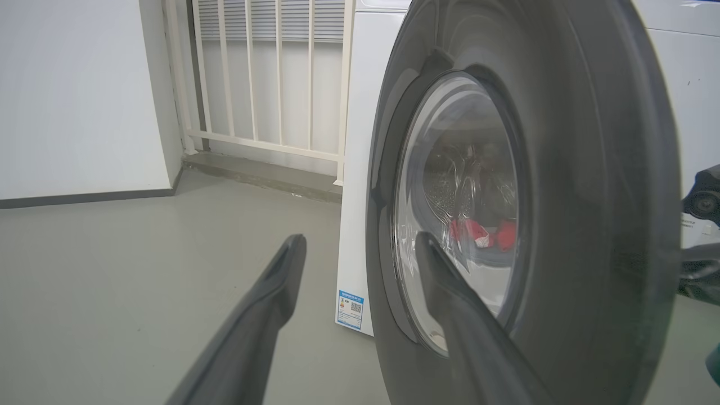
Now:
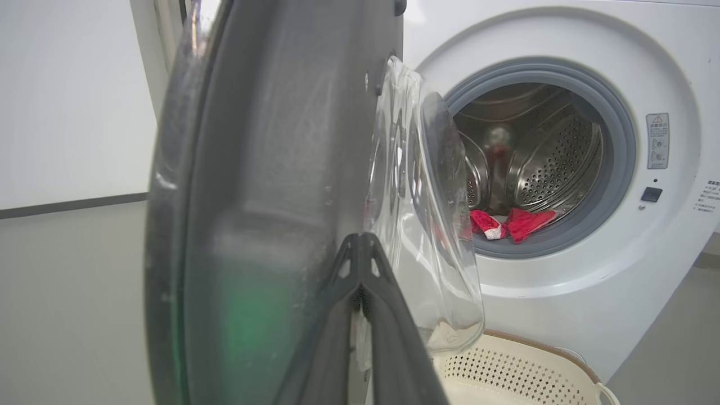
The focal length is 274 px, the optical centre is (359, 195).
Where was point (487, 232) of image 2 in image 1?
[477, 240]
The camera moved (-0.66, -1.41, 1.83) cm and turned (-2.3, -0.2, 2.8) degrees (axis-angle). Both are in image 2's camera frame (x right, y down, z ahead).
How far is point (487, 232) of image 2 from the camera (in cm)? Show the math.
In image 1: (477, 240)
Lens distortion: small
With the camera's turn undone = (477, 240) rotated by (2.3, 0.2, -2.8) degrees = (479, 223)
Parallax in y = 223 - 232 = -9 px, too small to triangulate
Estimated depth ≈ 54.0 cm
